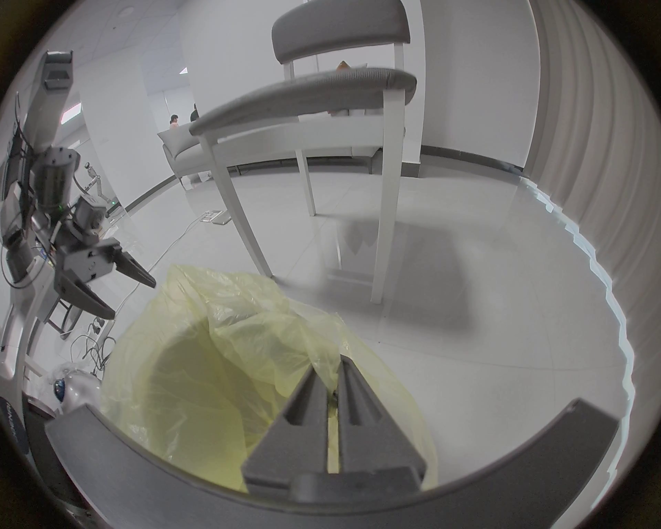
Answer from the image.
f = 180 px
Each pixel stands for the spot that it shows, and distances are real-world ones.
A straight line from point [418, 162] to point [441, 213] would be 467 mm long.
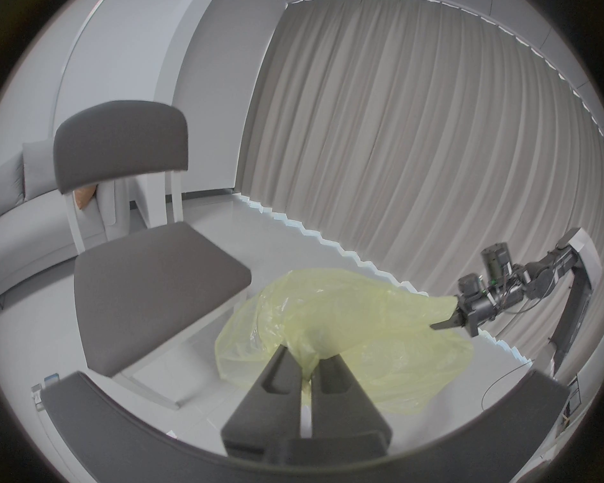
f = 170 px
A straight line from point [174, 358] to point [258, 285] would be 561 mm long.
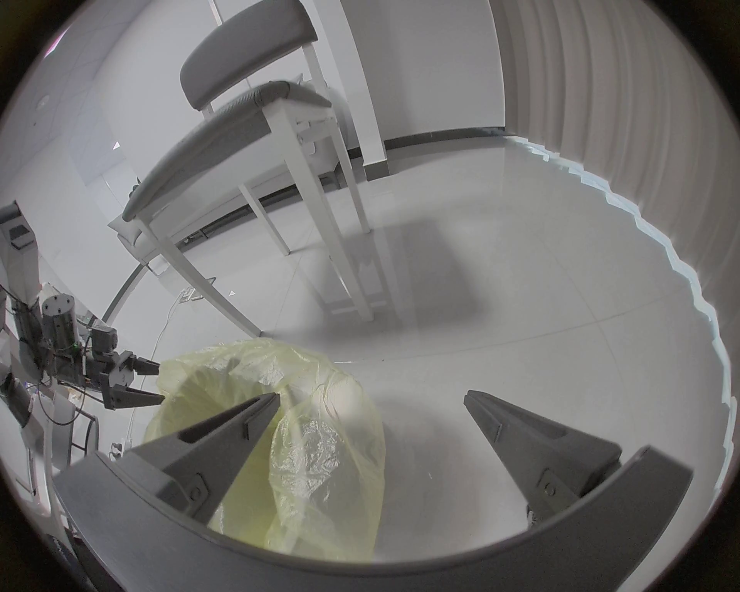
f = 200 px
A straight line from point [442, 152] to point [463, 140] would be 432 mm long.
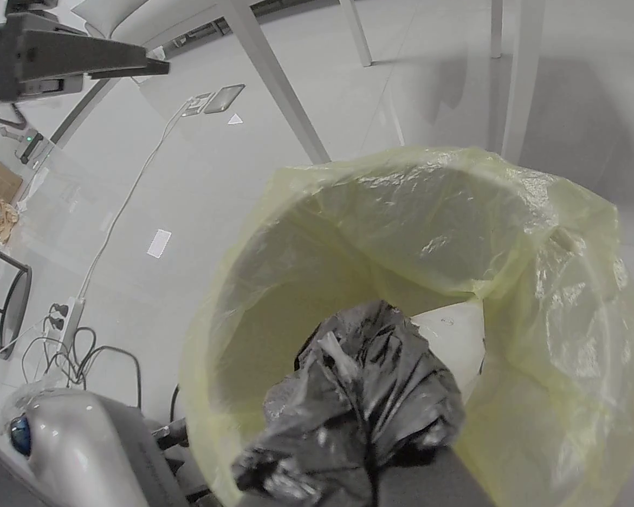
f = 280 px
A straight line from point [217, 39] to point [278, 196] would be 1762 mm long.
